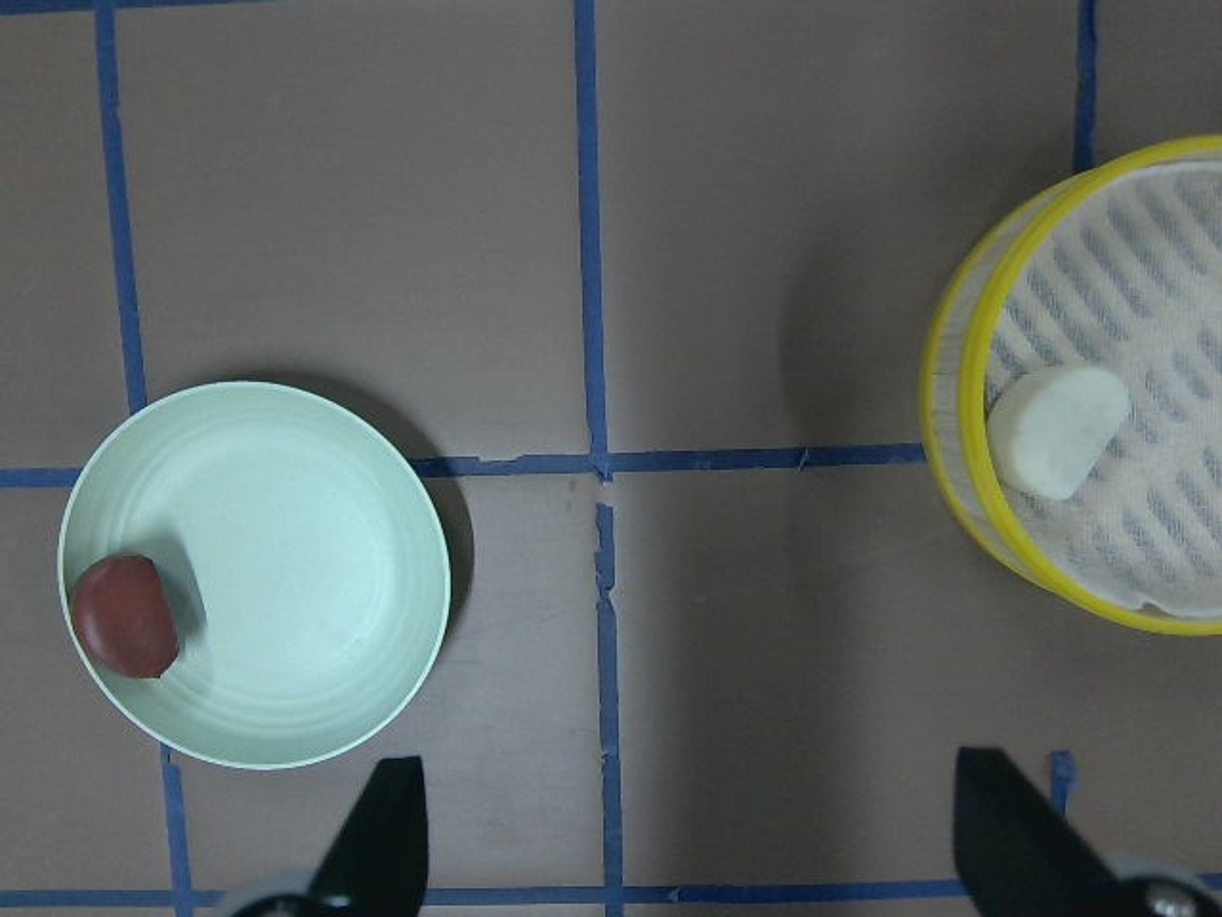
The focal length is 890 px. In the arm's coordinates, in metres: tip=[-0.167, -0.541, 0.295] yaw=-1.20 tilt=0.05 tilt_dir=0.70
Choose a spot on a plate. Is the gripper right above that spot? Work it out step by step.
Plate: pixel (287, 526)
Where the gripper would land: (654, 532)
Gap right in the picture ≈ -0.192 m
Gap up in the picture ≈ 0.007 m
Picture right, in the arm's axes = (cos(yaw), sin(yaw)) = (cos(-1.20), sin(-1.20)) = (0.362, -0.932)
Picture up, in the arm's axes = (-sin(yaw), cos(yaw)) = (0.932, 0.362)
Move = gap right · picture right + gap up · picture up = -0.192 · (0.362, -0.932) + 0.007 · (0.932, 0.362) = (-0.063, 0.181) m
Goal = tip + move = (-0.167, -0.541) + (-0.063, 0.181) = (-0.230, -0.360) m
Distance to move = √((-0.063)² + 0.181²) = 0.192 m
Lined up (within 0.02 m)? 0.192 ≥ 0.02, so no
